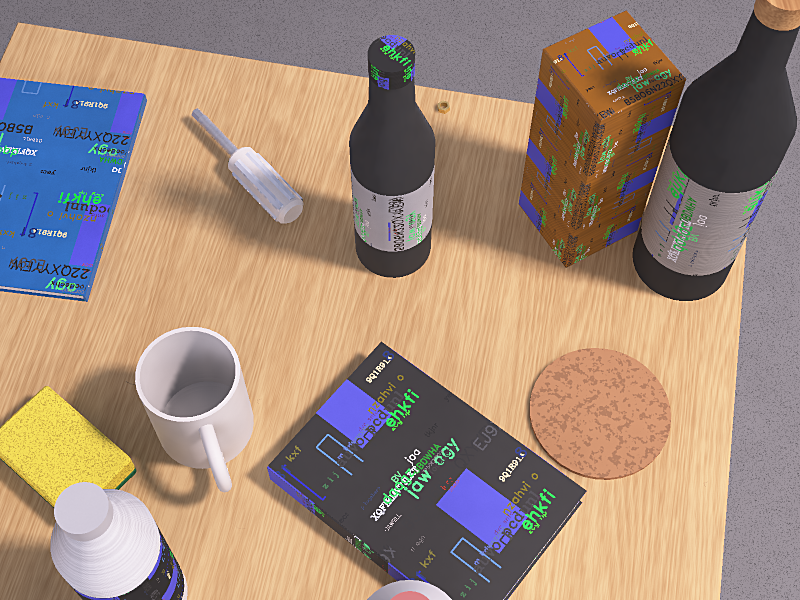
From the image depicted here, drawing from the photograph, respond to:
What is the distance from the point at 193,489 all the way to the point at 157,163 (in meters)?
0.287

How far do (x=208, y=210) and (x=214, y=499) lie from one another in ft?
0.803

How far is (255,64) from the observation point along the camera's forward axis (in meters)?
1.051

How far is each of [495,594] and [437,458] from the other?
0.103m

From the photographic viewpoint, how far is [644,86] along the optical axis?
0.798m

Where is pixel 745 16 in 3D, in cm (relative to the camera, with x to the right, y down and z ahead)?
(56.5, -46.4, 198.5)

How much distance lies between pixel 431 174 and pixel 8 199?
355mm

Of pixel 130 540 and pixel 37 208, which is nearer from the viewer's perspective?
pixel 130 540

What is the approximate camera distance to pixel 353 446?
2.804 feet

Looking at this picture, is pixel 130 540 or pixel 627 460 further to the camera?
pixel 627 460

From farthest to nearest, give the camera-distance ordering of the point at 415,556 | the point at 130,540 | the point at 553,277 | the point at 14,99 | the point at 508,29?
the point at 508,29 > the point at 14,99 > the point at 553,277 > the point at 415,556 > the point at 130,540

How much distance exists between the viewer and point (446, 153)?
3.300 feet

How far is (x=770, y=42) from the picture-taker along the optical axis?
0.711 m

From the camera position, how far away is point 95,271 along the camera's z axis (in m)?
0.949

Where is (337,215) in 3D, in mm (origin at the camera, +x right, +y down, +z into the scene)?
(-50, -68, 977)

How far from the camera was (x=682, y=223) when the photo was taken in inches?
33.63

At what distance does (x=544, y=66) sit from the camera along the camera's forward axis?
82.4cm
